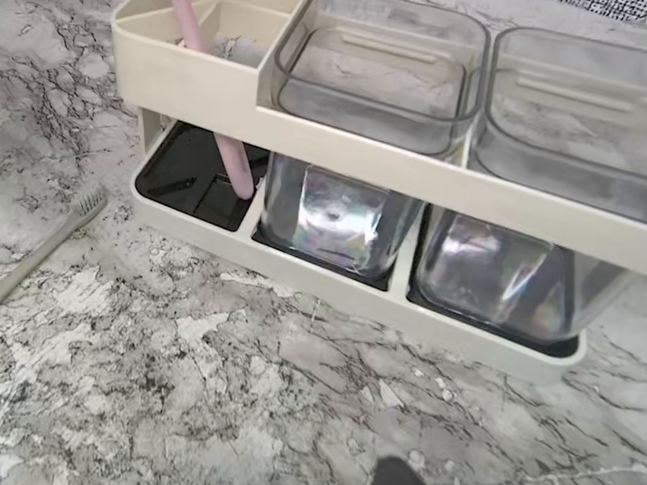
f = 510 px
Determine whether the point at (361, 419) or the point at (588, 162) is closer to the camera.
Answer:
the point at (588, 162)
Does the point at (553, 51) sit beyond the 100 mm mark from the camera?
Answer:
yes
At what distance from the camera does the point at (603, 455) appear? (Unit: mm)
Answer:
257 mm
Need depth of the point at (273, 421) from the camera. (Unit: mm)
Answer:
230 mm
